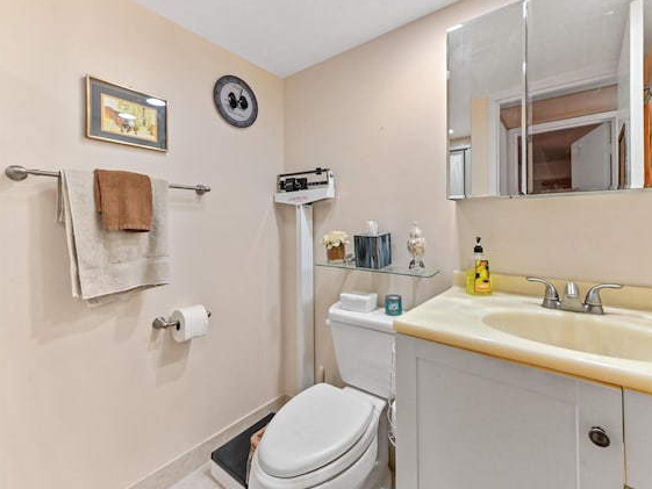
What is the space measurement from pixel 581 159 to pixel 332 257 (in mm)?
1056

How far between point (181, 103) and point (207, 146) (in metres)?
0.21

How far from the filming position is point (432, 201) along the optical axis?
1.32m

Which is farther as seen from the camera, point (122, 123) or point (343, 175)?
point (343, 175)

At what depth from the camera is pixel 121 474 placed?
1290 millimetres

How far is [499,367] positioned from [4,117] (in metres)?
1.66

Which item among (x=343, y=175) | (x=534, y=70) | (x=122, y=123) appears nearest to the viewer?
(x=534, y=70)

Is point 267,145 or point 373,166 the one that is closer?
point 373,166

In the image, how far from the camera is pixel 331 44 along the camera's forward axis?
155 cm

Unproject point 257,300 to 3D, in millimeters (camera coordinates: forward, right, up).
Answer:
(1796, -399, -330)

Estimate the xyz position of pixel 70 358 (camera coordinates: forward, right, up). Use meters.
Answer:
(1.17, -0.95, -0.42)

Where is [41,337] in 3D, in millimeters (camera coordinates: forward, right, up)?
(1110, -996, -327)

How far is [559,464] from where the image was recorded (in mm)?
616

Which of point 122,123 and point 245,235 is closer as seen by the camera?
point 122,123

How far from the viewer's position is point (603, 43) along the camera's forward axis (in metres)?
0.92

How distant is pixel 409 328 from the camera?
2.72ft

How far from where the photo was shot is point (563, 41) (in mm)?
992

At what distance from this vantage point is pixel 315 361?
5.93 feet

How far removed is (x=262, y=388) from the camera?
182 cm

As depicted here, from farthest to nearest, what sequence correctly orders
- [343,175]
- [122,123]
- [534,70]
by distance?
[343,175] > [122,123] > [534,70]

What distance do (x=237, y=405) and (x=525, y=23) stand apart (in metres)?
2.19

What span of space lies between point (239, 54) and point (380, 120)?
0.86 meters

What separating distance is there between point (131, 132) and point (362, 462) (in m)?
1.58
